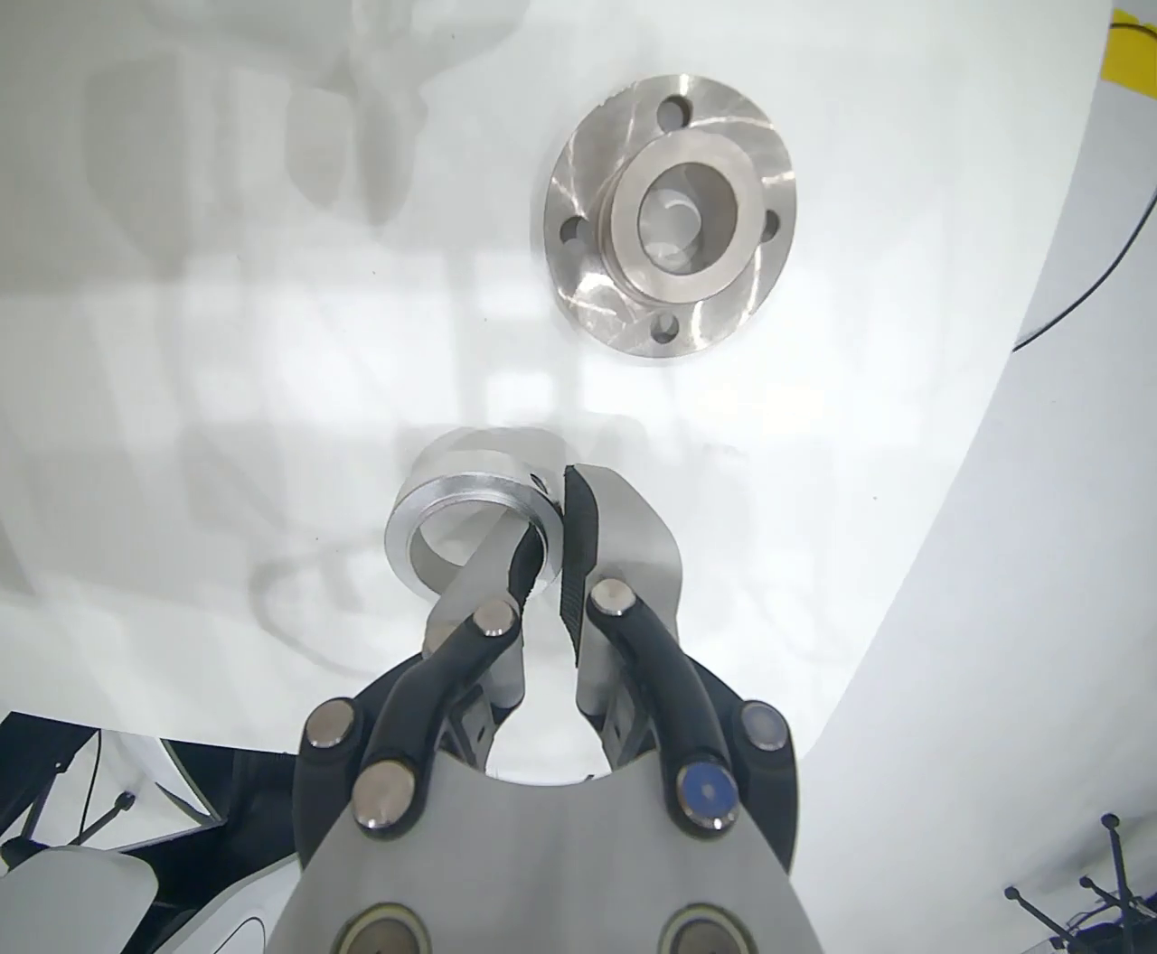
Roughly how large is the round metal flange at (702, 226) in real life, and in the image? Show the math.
Physical size ≈ 6.1 cm
Opposite edges: (550, 179), (787, 253)
Size in pixels = sqrt((787 - 550)^2 + (253 - 179)^2) = 248 px
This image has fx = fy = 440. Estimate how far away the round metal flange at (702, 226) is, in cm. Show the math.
Distance = focal length * physical size / size in pixels = 440 * 6.1 / 248 = 10.8 cm
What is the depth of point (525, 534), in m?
0.116
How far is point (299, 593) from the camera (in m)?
0.161
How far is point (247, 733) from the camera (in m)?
0.199
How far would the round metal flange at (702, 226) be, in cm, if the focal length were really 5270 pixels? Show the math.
Distance = focal length * physical size / size in pixels = 5270 * 6.1 / 248 = 129.6 cm
